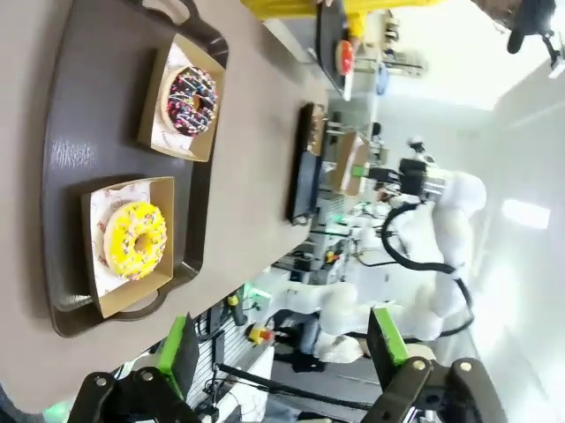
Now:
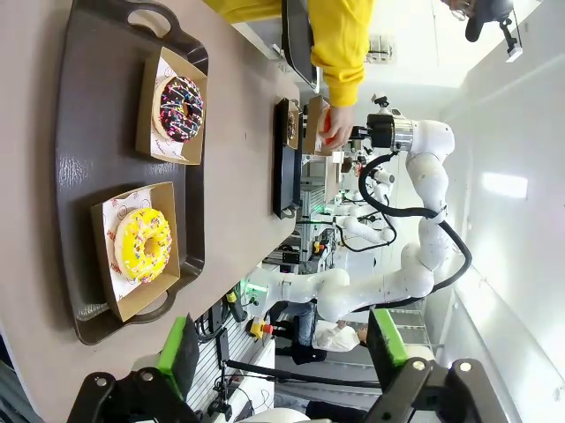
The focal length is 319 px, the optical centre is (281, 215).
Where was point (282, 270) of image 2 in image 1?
[292, 275]
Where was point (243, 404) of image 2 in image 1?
[231, 408]
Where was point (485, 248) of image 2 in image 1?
[500, 275]
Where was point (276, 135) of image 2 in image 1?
[298, 139]
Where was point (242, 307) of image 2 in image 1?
[243, 311]
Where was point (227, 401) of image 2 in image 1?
[215, 404]
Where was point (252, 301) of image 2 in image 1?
[254, 306]
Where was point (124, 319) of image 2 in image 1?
[105, 315]
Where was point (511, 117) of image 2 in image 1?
[539, 146]
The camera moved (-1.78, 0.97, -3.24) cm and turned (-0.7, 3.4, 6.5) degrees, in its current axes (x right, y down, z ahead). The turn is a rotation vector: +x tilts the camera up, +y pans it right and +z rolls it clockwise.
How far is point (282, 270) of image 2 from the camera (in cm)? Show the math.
Same point in image 1: (292, 275)
Lens distortion: small
Without the rotation = (292, 275) rotated by (0.7, -3.4, -6.5) degrees = (280, 270)
Shift in x = 280 - 282 = -2 px, too small to triangulate
Estimated depth ≈ 279.3 cm
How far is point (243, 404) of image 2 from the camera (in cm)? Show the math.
Same point in image 1: (231, 408)
Lens distortion: too large to triangulate
Estimated depth ≈ 107.0 cm
